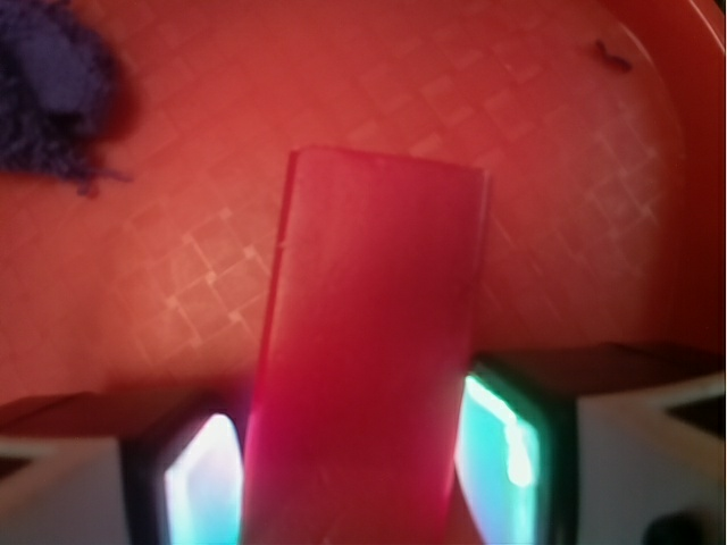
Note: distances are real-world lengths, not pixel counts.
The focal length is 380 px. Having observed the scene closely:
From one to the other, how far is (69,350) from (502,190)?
0.09 metres

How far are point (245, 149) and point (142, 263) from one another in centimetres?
2.8

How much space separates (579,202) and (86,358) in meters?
0.10

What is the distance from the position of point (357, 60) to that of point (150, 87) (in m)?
0.04

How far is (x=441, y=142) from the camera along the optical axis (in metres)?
0.07

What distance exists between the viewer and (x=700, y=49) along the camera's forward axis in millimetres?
61

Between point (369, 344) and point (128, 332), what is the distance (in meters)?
0.04

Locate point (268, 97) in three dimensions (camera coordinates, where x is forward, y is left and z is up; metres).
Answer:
(0.068, 0.014, 0.034)

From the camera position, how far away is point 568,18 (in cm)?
6.9

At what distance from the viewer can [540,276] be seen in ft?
0.22

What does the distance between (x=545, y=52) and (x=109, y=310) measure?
0.314ft

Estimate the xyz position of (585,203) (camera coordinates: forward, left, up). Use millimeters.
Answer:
(67, -44, 14)

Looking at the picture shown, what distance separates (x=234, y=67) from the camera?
0.225 feet

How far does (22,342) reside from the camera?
6.7cm

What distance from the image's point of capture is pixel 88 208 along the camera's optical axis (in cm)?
6.8

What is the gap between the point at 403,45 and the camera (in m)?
0.07

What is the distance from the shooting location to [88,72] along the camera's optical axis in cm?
6.0

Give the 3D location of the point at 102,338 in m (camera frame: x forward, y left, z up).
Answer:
(0.067, 0.045, -0.011)
